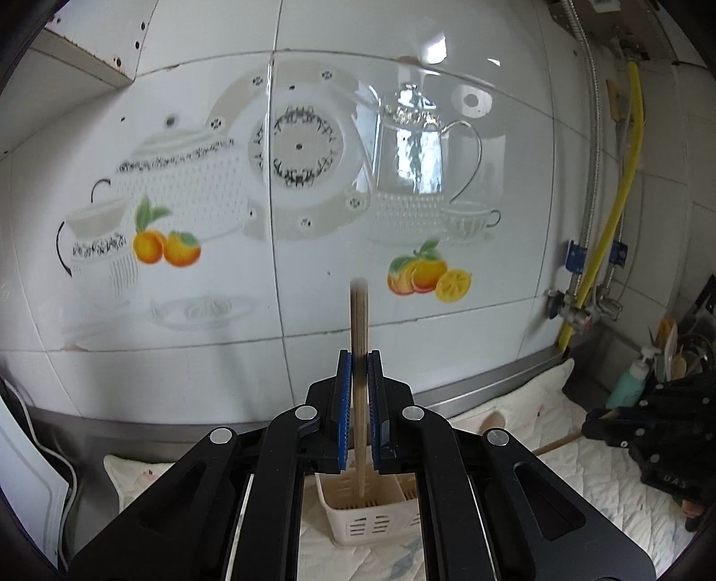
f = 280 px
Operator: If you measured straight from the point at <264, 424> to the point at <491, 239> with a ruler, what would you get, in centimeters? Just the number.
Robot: 32.6
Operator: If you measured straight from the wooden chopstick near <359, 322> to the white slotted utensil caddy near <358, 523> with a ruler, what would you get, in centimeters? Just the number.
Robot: 20.0
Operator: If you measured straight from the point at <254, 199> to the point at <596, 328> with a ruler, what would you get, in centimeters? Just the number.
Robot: 66.1
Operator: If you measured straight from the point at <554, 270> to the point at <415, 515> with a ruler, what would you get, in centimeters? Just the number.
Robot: 36.0
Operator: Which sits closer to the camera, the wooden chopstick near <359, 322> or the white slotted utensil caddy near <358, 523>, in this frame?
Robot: wooden chopstick
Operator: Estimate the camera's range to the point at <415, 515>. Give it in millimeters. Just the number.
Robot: 188
